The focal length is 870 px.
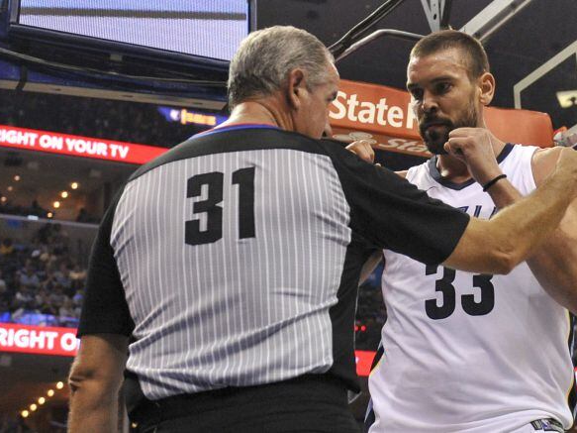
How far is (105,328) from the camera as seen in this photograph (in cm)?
214

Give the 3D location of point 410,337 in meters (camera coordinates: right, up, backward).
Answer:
(0.40, -0.40, -2.83)

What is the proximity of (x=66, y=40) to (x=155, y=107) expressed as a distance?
58.4 feet

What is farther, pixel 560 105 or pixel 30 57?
pixel 560 105

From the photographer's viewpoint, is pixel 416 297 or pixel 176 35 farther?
pixel 176 35

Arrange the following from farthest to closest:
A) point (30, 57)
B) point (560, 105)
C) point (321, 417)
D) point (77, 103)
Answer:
1. point (77, 103)
2. point (560, 105)
3. point (30, 57)
4. point (321, 417)

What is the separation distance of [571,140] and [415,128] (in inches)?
47.5

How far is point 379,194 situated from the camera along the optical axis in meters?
1.94

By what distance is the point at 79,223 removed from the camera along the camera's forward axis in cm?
2030

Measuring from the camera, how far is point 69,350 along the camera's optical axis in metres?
15.2

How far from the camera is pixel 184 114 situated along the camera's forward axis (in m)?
20.9

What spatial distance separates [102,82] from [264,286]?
3043mm

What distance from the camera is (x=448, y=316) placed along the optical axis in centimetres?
277

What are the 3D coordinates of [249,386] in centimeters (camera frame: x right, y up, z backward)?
(-8, -35, -177)

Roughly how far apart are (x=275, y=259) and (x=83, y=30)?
3120mm

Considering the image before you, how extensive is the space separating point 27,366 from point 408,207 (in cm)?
1820

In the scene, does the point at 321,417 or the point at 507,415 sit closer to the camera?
the point at 321,417

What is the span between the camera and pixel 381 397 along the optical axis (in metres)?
2.84

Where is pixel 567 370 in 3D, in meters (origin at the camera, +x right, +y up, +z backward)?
(0.89, -0.49, -2.73)

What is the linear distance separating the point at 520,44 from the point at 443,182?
685cm

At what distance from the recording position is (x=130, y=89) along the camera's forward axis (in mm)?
4673

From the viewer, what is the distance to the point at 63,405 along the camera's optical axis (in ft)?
66.7

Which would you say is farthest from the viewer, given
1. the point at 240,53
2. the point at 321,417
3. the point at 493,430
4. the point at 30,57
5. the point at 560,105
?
the point at 560,105
